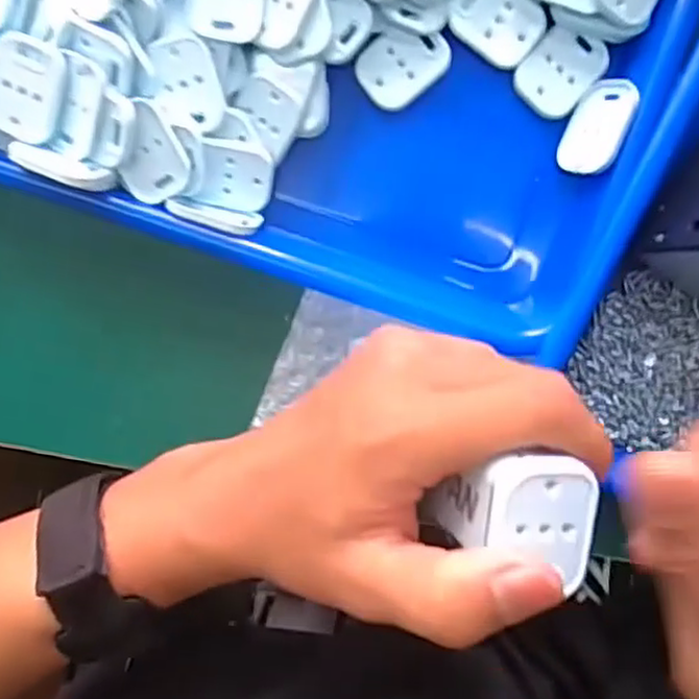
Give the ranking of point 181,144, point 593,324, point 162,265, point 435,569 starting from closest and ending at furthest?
point 435,569, point 181,144, point 593,324, point 162,265

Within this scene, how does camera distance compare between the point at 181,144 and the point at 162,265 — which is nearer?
the point at 181,144

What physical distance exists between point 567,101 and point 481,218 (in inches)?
2.44

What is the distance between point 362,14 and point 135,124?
10.6cm

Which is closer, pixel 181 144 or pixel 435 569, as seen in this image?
pixel 435 569

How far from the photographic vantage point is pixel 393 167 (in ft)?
1.083

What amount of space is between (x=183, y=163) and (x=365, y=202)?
8.6 cm

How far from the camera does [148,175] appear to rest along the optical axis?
0.304 m

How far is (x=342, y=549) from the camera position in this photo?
208mm

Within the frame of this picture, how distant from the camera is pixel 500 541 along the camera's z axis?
19.2 centimetres

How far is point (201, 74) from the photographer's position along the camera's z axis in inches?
11.72

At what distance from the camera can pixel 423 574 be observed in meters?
0.190

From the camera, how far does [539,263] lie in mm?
318

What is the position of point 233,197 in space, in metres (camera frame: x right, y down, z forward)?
(-0.052, -0.068, 0.321)

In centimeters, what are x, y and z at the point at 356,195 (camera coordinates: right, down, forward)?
(0.3, -7.2, 33.4)

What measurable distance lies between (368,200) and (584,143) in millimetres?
98

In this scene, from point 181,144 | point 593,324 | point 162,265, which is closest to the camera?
point 181,144

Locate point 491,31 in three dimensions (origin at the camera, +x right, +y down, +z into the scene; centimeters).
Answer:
(6.1, -13.7, 30.8)

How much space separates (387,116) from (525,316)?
10.9 cm

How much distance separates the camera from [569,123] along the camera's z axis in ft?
1.042

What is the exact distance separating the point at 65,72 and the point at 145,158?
0.044 meters

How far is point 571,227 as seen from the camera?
311mm
